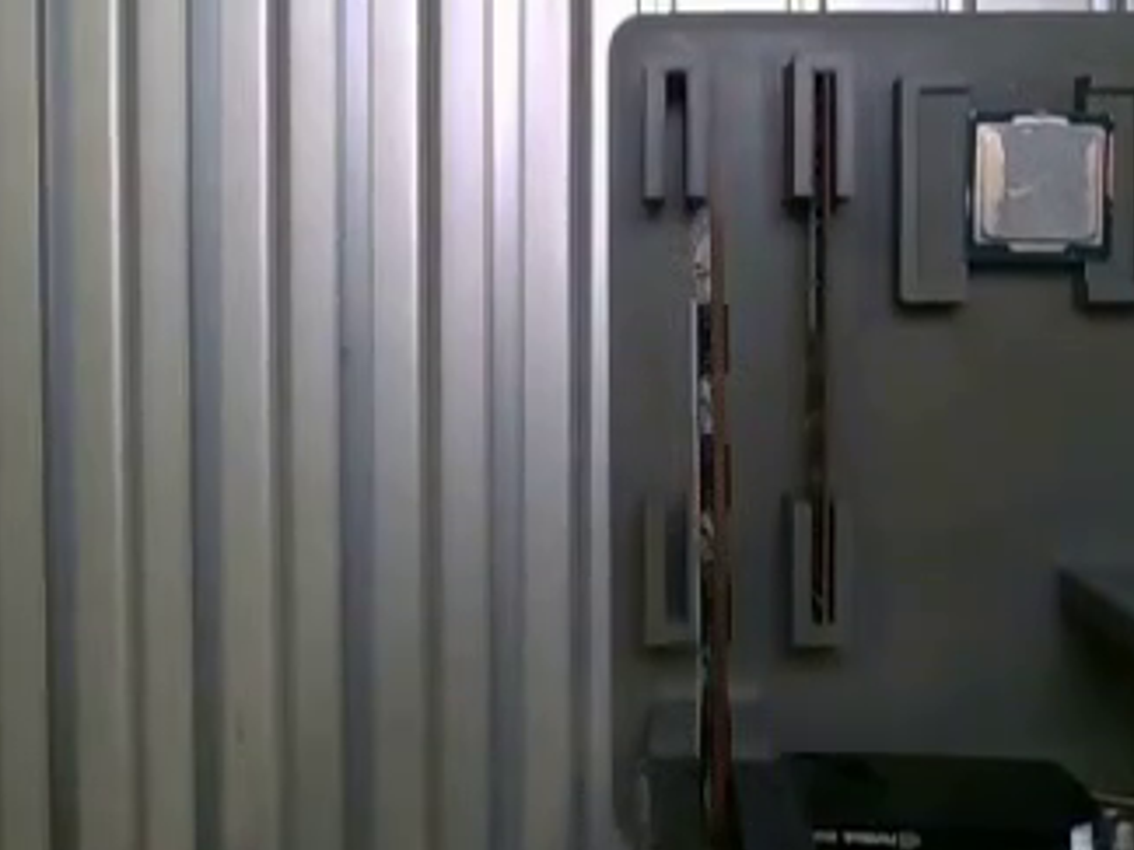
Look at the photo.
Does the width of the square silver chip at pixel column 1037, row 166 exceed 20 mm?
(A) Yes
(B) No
A
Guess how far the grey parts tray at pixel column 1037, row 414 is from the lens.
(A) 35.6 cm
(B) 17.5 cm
A
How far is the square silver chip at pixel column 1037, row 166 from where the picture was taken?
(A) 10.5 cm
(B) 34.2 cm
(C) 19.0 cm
B
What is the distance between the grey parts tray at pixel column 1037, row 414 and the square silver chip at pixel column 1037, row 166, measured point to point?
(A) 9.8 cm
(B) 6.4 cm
B
